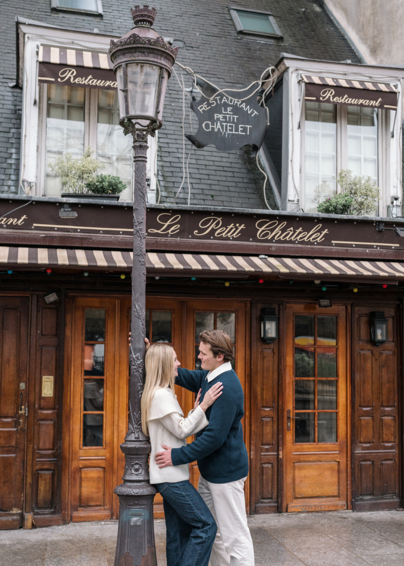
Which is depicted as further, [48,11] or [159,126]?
[48,11]

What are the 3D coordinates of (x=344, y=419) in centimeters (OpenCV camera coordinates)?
(182, 175, 792)

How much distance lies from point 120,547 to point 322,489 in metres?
4.07

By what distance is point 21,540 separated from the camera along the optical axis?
6418mm

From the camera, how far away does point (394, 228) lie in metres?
8.06

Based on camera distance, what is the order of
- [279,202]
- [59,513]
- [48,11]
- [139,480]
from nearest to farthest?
[139,480] < [59,513] < [279,202] < [48,11]

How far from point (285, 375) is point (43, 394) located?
9.61ft

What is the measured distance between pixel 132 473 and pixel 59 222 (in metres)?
3.64

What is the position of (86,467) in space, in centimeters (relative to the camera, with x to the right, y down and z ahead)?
(-133, 212, 715)

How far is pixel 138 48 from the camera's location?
452 centimetres

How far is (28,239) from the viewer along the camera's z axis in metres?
6.97

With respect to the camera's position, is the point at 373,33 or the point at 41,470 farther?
the point at 373,33

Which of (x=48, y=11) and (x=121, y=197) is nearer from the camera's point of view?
(x=121, y=197)

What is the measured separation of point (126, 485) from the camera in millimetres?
4352

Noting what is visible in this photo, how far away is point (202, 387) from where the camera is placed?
474 cm

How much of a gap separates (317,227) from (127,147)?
8.81 ft

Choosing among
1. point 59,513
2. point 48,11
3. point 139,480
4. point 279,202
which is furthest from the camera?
point 48,11

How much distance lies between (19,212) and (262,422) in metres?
3.80

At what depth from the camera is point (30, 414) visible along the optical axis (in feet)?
23.0

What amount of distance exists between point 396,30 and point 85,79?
18.9 feet

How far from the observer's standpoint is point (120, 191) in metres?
7.63

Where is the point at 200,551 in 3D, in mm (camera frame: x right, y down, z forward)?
(-10, 1877, 4313)

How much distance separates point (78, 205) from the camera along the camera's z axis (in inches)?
285
